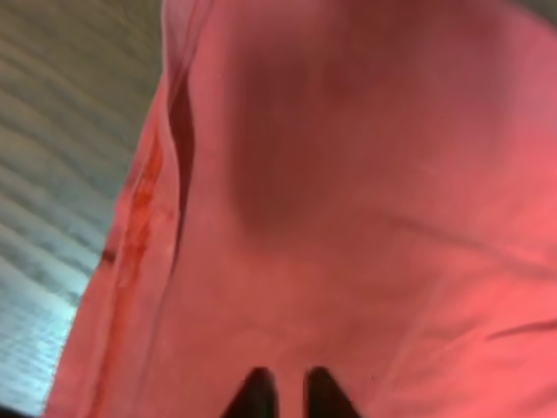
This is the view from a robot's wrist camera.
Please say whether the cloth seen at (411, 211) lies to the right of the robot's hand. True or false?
true
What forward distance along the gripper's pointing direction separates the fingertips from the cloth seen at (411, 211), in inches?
4 inches
